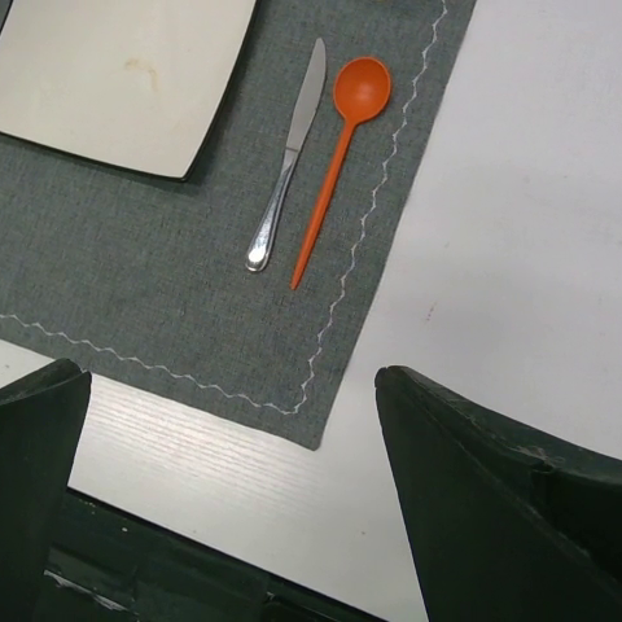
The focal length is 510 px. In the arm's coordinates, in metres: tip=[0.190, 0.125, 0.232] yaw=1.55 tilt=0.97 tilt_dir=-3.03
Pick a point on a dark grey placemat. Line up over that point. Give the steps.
Dark grey placemat: pixel (93, 264)
Where the gripper would land: (296, 360)
Error right in the image ≈ -0.161 m
Error up in the image ≈ 0.075 m
Image right, in the arm's axes = (cos(yaw), sin(yaw)) = (cos(1.55), sin(1.55)) = (0.021, 1.000)
Image up, in the arm's axes = (-sin(yaw), cos(yaw)) = (-1.000, 0.021)
Move = error right × image right + error up × image up = -0.161 × (0.021, 1.000) + 0.075 × (-1.000, 0.021) = (-0.078, -0.159) m
New position = tip + move = (0.190, 0.125) + (-0.078, -0.159) = (0.112, -0.034) m
Length of the move = √((-0.078)² + (-0.159)²) = 0.177 m
Lined up already (within 0.02 m)? 0.177 ≥ 0.02, so no
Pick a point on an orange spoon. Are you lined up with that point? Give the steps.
Orange spoon: pixel (364, 83)
Where the gripper would land: (296, 360)
Error right in the image ≈ 0.052 m
Error up in the image ≈ 0.201 m
Image right, in the arm's axes = (cos(yaw), sin(yaw)) = (cos(1.55), sin(1.55)) = (0.021, 1.000)
Image up, in the arm's axes = (-sin(yaw), cos(yaw)) = (-1.000, 0.021)
Move = error right × image right + error up × image up = 0.052 × (0.021, 1.000) + 0.201 × (-1.000, 0.021) = (-0.200, 0.056) m
New position = tip + move = (0.190, 0.125) + (-0.200, 0.056) = (-0.010, 0.181) m
Length of the move = √((-0.200)² + 0.056²) = 0.208 m
Lined up (within 0.02 m)? 0.208 ≥ 0.02, so no
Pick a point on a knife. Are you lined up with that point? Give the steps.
Knife: pixel (258, 255)
Where the gripper would land: (296, 360)
Error right in the image ≈ -0.028 m
Error up in the image ≈ 0.077 m
Image right, in the arm's axes = (cos(yaw), sin(yaw)) = (cos(1.55), sin(1.55)) = (0.021, 1.000)
Image up, in the arm's axes = (-sin(yaw), cos(yaw)) = (-1.000, 0.021)
Move = error right × image right + error up × image up = -0.028 × (0.021, 1.000) + 0.077 × (-1.000, 0.021) = (-0.078, -0.026) m
New position = tip + move = (0.190, 0.125) + (-0.078, -0.026) = (0.112, 0.099) m
Length of the move = √((-0.078)² + (-0.026)²) = 0.082 m
Lined up (within 0.02 m)? 0.082 ≥ 0.02, so no
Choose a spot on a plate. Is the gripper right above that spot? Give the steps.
Plate: pixel (117, 83)
Where the gripper would land: (296, 360)
Error right in the image ≈ -0.143 m
Error up in the image ≈ 0.222 m
Image right, in the arm's axes = (cos(yaw), sin(yaw)) = (cos(1.55), sin(1.55)) = (0.021, 1.000)
Image up, in the arm's axes = (-sin(yaw), cos(yaw)) = (-1.000, 0.021)
Move = error right × image right + error up × image up = -0.143 × (0.021, 1.000) + 0.222 × (-1.000, 0.021) = (-0.225, -0.138) m
New position = tip + move = (0.190, 0.125) + (-0.225, -0.138) = (-0.035, -0.013) m
Length of the move = √((-0.225)² + (-0.138)²) = 0.264 m
Lined up (within 0.02 m)? 0.264 ≥ 0.02, so no
